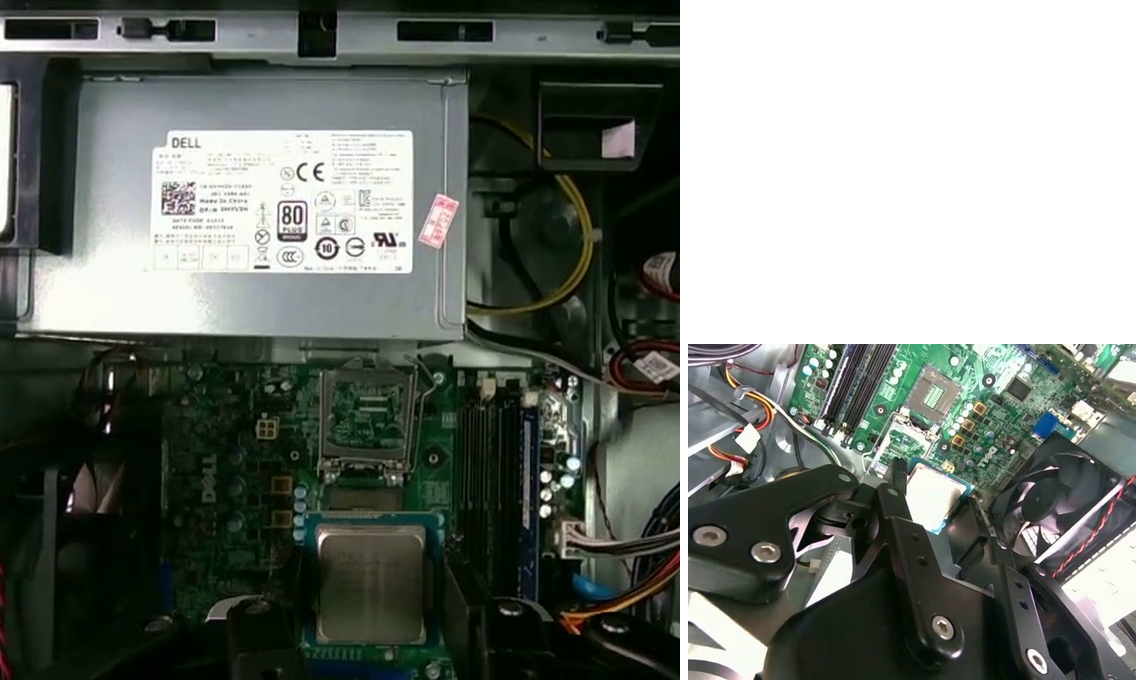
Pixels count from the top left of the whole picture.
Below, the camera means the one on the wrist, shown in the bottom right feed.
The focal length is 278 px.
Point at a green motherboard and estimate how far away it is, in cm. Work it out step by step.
Position in the image: (1003, 407)
Edges: (810, 417), (1101, 417)
Apparent span = 1101 - 810 = 291 px
Actual span ≈ 27.0 cm
Depth = focal length · actual span / apparent span = 278 · 27.0 / 291 = 25.8 cm
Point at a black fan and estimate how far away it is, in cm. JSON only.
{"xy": [1052, 505], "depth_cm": 20.0}
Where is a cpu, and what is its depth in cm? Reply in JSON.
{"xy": [934, 492], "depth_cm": 14.9}
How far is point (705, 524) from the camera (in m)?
0.063
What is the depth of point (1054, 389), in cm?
26.1
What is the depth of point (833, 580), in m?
0.198
